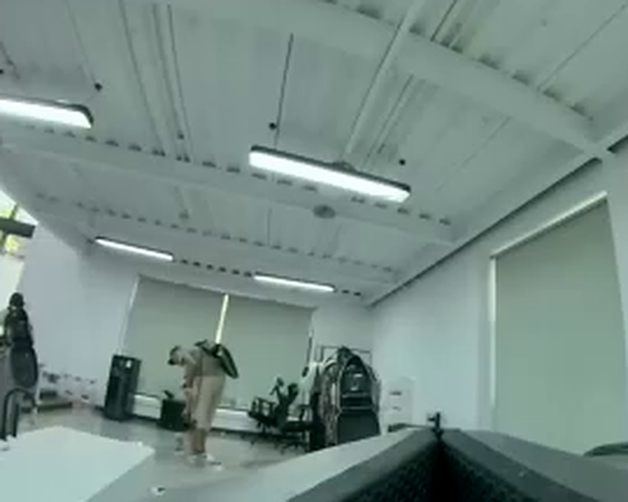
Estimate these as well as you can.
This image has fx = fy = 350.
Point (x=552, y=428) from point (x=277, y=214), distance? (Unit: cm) around 350 centimeters
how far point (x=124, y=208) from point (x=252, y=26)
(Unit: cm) around 364 centimeters
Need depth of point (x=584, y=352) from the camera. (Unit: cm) around 188 centimeters
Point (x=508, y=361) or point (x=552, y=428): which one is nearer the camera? point (x=552, y=428)
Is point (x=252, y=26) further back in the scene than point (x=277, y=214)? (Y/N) N
